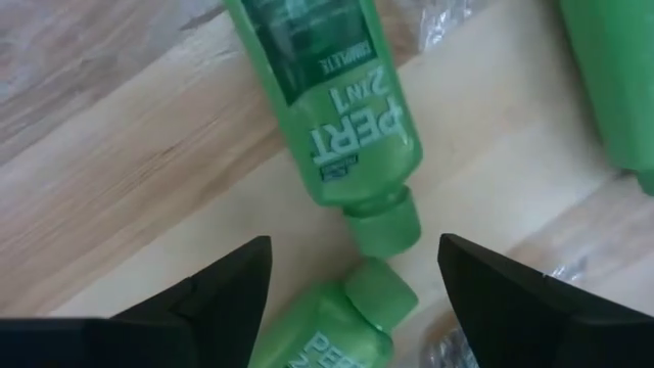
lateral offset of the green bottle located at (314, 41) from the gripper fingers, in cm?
left 1.4 centimeters
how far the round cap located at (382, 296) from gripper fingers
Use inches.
approximately 0.7 inches
